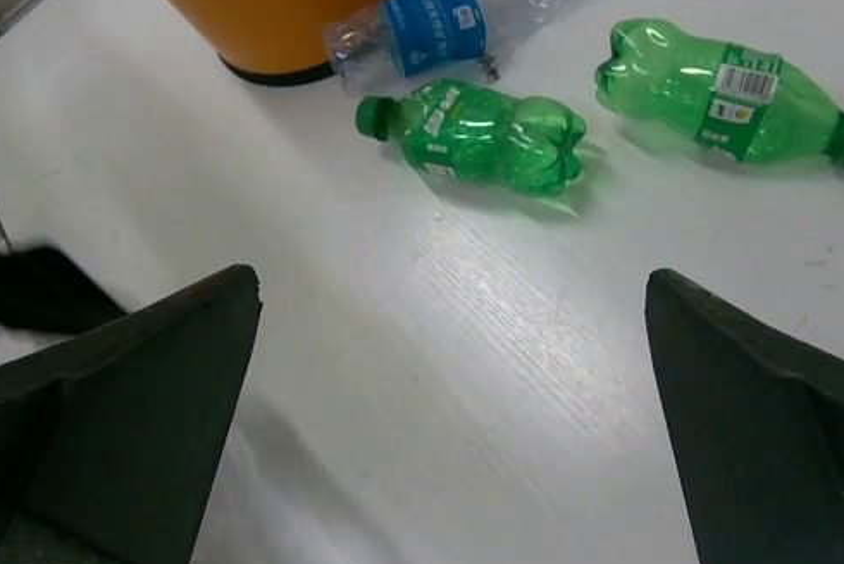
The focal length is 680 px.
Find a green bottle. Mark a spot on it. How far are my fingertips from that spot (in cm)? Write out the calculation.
Where the fingertips would meet: pixel (448, 284), depth: about 14.9 cm
Green bottle: pixel (738, 99), depth: about 36.8 cm
Ahead = object depth - fingertip depth = 36.8 - 14.9 = 21.9 cm
Right of the fingertips: about 14.9 cm
Down from the fingertips: about -7.2 cm
Total distance = sqrt(ahead^2 + right^2 + down^2) = sqrt(21.9^2 + 14.9^2 + (-7.2)^2) = 27.4 cm
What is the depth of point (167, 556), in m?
0.107
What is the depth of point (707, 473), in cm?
10.9
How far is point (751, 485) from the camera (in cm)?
9.2
